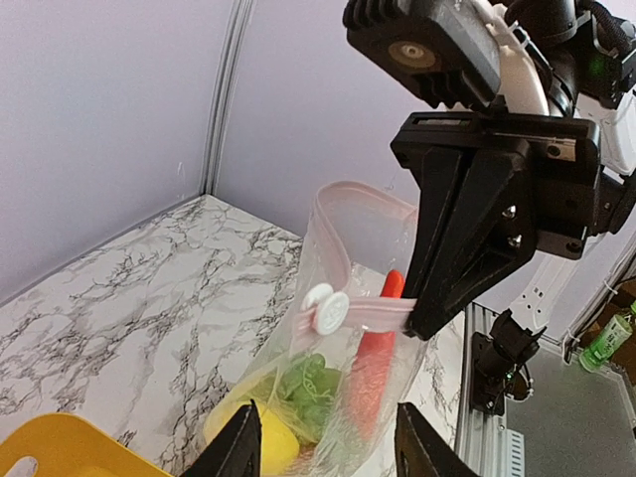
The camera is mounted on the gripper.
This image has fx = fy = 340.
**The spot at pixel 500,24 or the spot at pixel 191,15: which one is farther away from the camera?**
The spot at pixel 191,15 is further away.

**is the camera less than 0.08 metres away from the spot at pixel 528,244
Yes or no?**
No

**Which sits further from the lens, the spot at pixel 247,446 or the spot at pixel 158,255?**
The more distant is the spot at pixel 158,255.

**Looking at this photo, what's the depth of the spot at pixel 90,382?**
About 0.339 metres from the camera.

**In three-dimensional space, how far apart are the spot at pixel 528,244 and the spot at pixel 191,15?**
About 0.708 metres.

